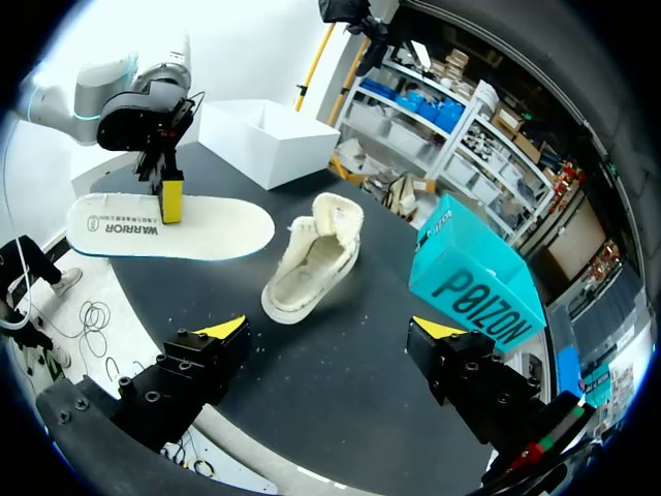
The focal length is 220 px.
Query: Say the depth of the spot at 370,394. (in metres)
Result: Around 0.275 m
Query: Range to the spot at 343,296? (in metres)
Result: Around 0.390 m
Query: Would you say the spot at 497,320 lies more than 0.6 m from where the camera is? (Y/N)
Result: N
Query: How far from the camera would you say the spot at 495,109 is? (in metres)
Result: Around 1.356 m
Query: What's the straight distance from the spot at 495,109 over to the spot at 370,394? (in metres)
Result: Around 2.445 m
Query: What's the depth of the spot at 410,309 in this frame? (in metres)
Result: Around 0.424 m
